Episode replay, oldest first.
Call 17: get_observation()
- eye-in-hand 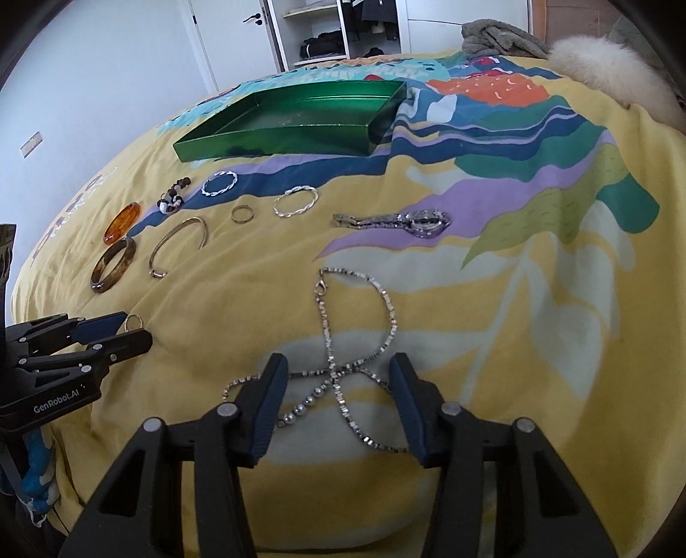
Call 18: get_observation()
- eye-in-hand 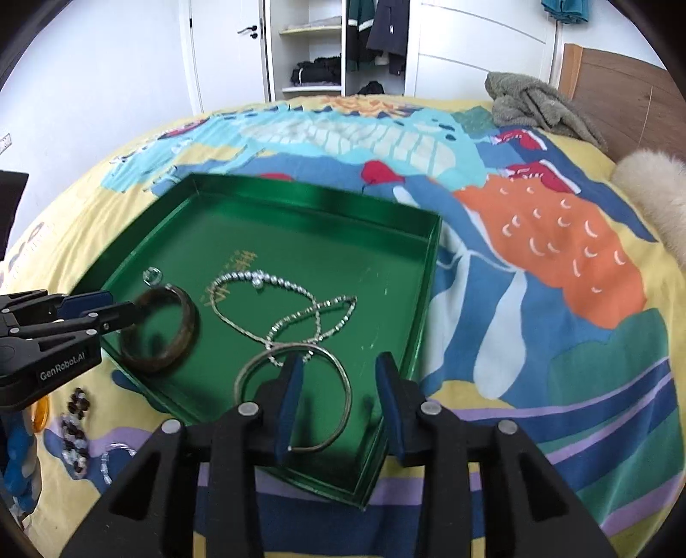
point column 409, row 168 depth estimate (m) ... 0.298
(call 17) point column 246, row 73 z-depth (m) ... 1.562
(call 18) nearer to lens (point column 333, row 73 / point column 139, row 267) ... point column 139, row 267
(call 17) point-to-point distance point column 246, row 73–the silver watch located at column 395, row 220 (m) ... 2.398
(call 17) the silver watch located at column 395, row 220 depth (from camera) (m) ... 0.166
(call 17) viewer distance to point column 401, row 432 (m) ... 0.093
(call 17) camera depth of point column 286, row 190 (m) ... 0.217
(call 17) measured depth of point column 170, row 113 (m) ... 1.532
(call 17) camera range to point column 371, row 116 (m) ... 0.289
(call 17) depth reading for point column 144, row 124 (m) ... 1.327
